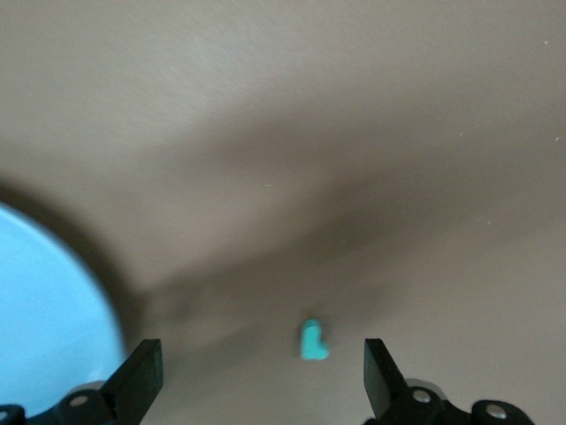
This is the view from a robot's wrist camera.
**Question:** Looking at this photo, what's the depth of the spot at (x=305, y=290)?
**Answer:** 8.4 inches.

**Question:** Need depth of the spot at (x=244, y=55) from the camera.
**Answer:** 6.7 inches.

**Question:** distance from camera to the spot at (x=506, y=215)?
**Answer:** 8.2 inches.

**Question:** From this vantage point, how far off is the spot at (x=229, y=236)?
**Answer:** 7.8 inches.

